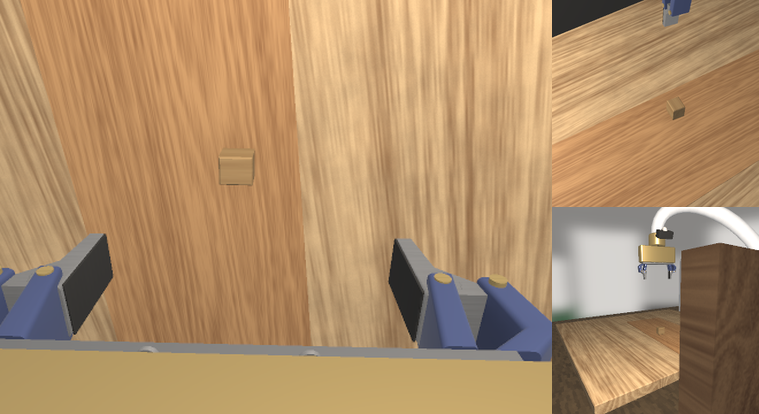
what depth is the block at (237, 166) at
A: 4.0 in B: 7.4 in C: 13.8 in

C

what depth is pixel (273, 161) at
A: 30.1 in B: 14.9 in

B

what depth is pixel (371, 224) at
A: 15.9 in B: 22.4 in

A

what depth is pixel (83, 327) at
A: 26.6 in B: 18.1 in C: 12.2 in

B

